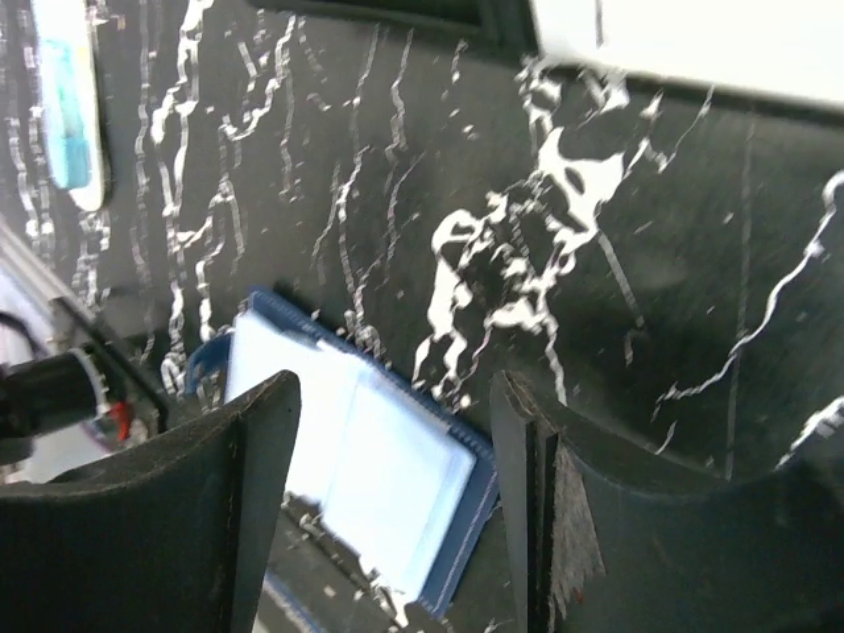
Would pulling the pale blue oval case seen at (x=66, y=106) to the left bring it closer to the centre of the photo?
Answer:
no
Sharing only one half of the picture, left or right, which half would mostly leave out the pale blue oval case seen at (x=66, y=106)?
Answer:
right
